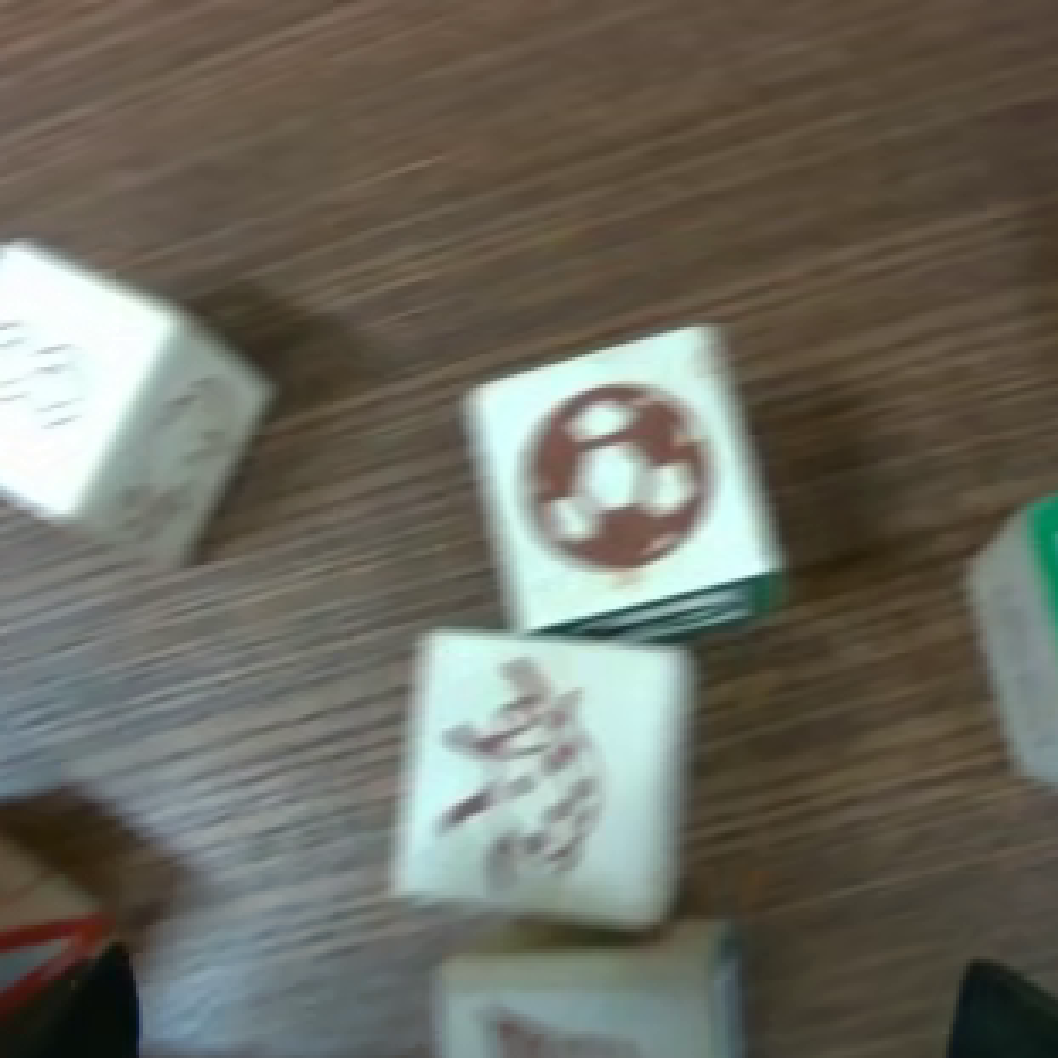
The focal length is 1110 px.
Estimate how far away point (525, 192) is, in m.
0.170
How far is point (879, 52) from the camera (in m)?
0.163
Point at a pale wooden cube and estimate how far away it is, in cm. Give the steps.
Pixel: (86, 409)
Edge pixels: (35, 513), (145, 294)
Apparent span = sqrt((145 - 35)^2 + (513 - 294)^2) = 245 px
Real span: about 3.2 cm
Distance = focal length * real span / apparent span = 1110 * 3.2 / 245 = 14.5 cm
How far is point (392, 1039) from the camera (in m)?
0.152
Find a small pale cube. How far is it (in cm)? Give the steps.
Pixel: (614, 457)
Edge pixels: (492, 530), (757, 464)
Apparent span = sqrt((757 - 492)^2 + (530 - 464)^2) = 273 px
Real span: about 3.1 cm
Distance = focal length * real span / apparent span = 1110 * 3.1 / 273 = 12.6 cm
